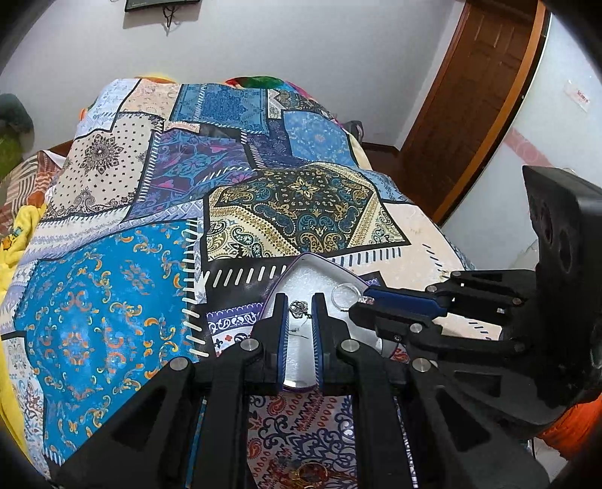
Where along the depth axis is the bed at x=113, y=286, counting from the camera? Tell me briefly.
From the lens, the bed at x=113, y=286 is about 152mm away.
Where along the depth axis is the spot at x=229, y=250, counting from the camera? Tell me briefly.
From the lens, the spot at x=229, y=250 is about 185mm away.
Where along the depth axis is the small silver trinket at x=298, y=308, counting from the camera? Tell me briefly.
From the lens, the small silver trinket at x=298, y=308 is about 162mm away.
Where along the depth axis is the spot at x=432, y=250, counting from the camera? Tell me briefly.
From the lens, the spot at x=432, y=250 is about 280mm away.
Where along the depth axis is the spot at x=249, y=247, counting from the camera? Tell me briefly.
From the lens, the spot at x=249, y=247 is about 196mm away.
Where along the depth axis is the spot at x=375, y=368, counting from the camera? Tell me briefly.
From the lens, the spot at x=375, y=368 is about 65mm away.
